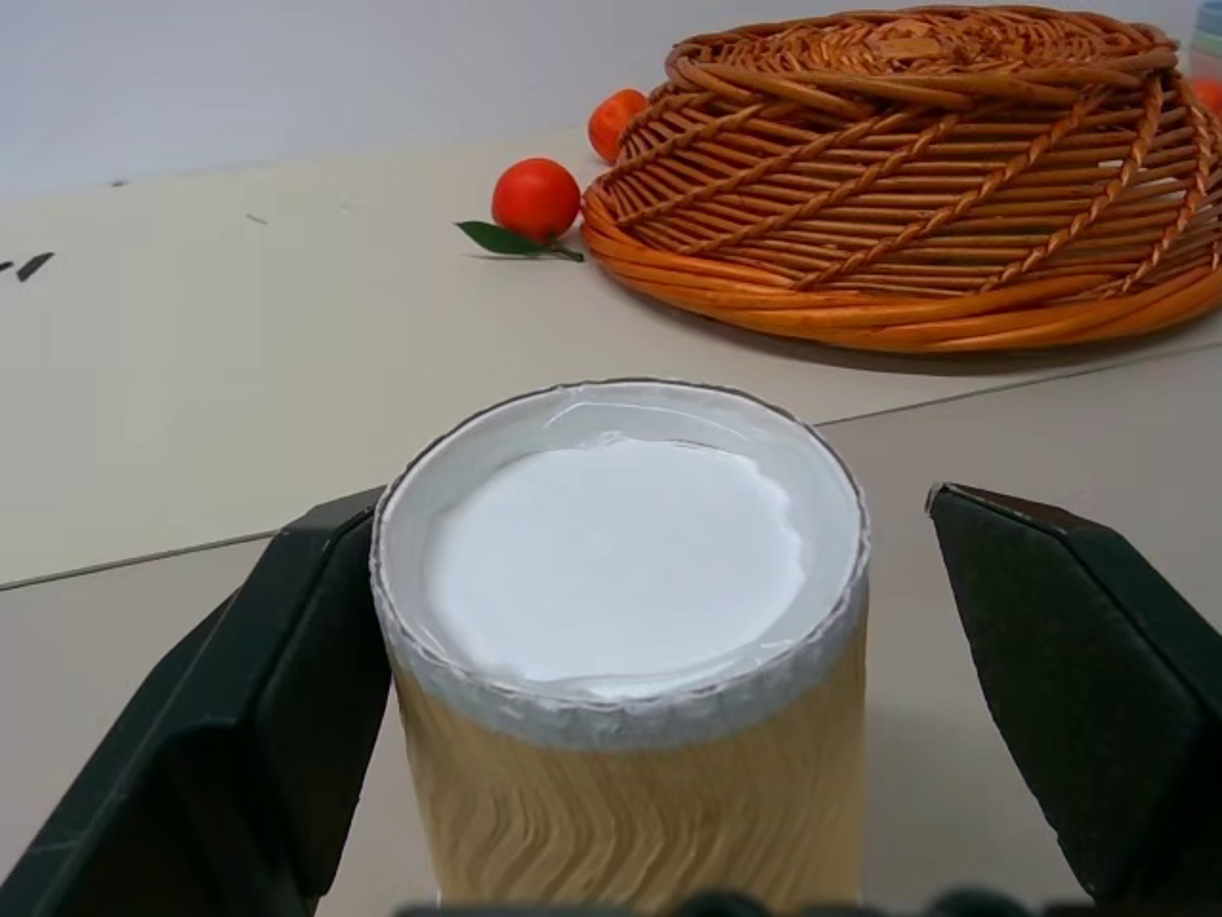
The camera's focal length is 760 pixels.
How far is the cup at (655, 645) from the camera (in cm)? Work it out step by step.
Physical size ≈ 4.8 cm
Edge pixels: (388, 645), (863, 645)
Size in pixels = 863 - 388 = 475 px
Depth = focal length × physical size / size in pixels = 760 × 4.8 / 475 = 7.7 cm
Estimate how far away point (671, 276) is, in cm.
29.1
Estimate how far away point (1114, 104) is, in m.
0.25
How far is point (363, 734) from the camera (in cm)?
7.9
